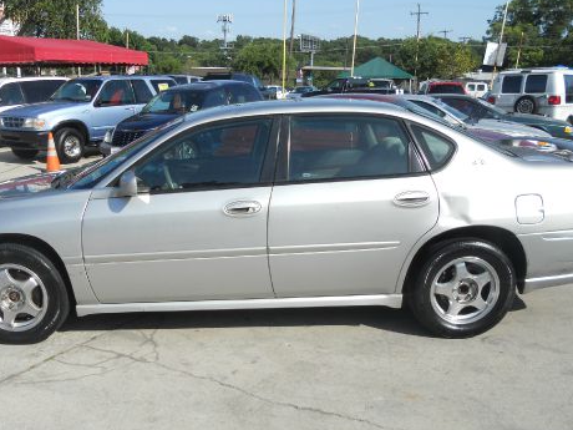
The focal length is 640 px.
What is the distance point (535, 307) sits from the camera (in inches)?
197

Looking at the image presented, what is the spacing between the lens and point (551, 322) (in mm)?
4708

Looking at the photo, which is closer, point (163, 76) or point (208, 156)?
point (208, 156)

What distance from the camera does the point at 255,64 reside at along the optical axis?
252ft

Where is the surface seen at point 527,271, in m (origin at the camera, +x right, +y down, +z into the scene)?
(1.62, 0.38, 4.36)

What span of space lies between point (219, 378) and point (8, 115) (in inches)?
431

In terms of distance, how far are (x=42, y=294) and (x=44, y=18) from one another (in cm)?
3007

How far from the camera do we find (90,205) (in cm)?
412

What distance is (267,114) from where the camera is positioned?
4.31 m

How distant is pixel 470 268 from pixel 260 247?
1.42 metres

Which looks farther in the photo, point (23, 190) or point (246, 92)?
point (246, 92)

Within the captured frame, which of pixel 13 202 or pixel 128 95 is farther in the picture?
pixel 128 95

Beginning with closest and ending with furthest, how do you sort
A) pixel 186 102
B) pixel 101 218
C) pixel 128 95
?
pixel 101 218, pixel 186 102, pixel 128 95

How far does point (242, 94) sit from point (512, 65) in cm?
6855

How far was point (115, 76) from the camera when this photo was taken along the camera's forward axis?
14.2 m

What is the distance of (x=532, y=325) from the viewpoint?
463 cm

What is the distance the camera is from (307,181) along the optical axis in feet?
13.7

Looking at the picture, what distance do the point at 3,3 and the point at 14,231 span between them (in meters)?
30.8

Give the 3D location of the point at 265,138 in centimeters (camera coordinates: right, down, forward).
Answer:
(-14, -50, 427)

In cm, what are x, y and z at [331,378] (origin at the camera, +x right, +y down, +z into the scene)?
(27, 98, 380)

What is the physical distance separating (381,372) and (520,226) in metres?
1.35

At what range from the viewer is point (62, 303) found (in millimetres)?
4208

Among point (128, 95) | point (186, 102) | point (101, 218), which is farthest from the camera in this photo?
point (128, 95)
